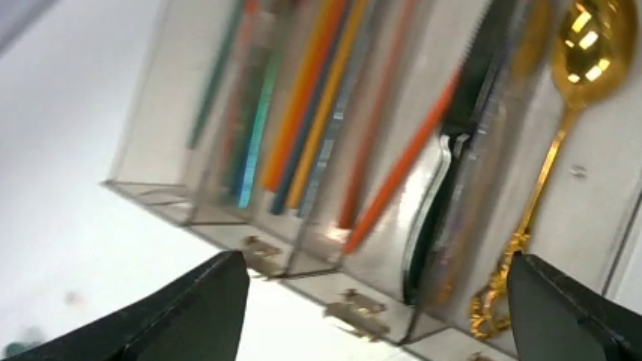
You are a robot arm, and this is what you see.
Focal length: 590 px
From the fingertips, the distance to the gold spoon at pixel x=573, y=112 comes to 21.0 cm.
